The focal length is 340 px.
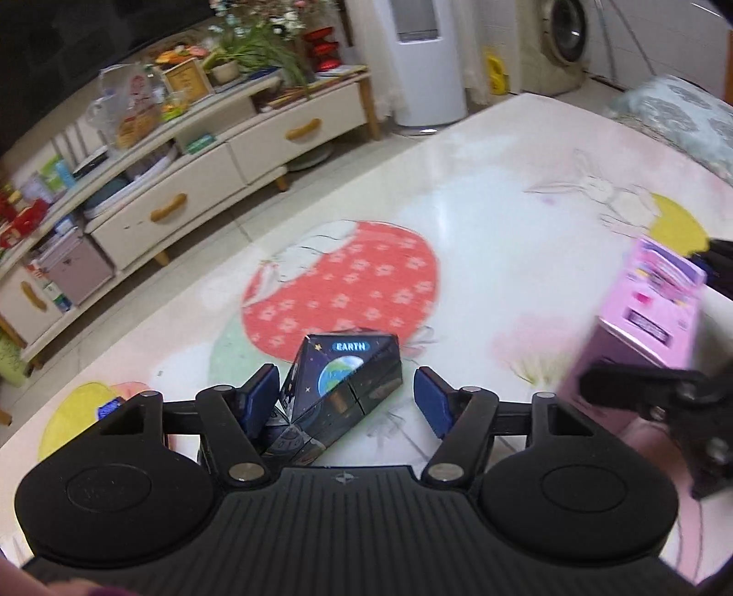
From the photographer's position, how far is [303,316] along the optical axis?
197 millimetres

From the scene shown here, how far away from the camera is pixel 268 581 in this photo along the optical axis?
3.6 cm

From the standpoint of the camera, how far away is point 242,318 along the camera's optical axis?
0.21 meters

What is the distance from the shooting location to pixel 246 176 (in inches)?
41.34

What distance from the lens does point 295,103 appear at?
3.304 feet

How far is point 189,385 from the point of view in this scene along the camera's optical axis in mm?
182

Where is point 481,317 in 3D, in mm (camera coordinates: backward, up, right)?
(-163, -13, 64)

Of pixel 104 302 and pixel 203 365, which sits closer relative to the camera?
pixel 203 365

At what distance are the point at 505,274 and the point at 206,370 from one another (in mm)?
179

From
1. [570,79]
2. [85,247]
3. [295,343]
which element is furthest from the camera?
[570,79]

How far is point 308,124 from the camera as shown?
3.453 feet

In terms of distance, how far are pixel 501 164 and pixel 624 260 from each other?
0.430ft

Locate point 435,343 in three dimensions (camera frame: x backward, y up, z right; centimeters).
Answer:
(-16.2, -2.5, 3.9)

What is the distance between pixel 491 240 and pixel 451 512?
0.578ft

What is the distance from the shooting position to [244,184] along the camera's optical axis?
1061mm

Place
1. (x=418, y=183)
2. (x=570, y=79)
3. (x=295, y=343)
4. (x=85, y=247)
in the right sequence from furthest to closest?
(x=570, y=79)
(x=85, y=247)
(x=418, y=183)
(x=295, y=343)

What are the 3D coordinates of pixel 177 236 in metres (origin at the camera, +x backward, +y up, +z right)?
(-1.024, 0.183, -0.580)

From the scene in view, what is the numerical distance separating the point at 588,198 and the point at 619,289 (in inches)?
5.62

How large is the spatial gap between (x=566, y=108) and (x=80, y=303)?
4.584ft

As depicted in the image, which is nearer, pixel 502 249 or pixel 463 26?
pixel 502 249

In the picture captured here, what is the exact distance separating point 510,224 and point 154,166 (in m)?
1.06

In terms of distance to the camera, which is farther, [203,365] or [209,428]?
[203,365]

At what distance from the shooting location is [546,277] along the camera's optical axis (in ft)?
0.55
